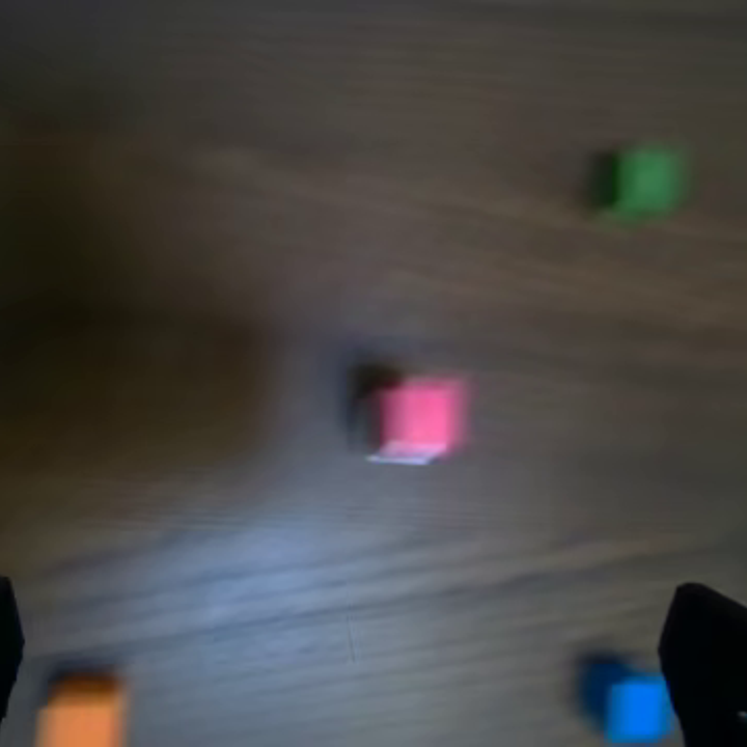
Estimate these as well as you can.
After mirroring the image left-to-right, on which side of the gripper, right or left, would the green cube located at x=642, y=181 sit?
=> left
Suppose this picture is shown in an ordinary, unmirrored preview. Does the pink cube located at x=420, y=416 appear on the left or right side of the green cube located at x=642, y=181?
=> left
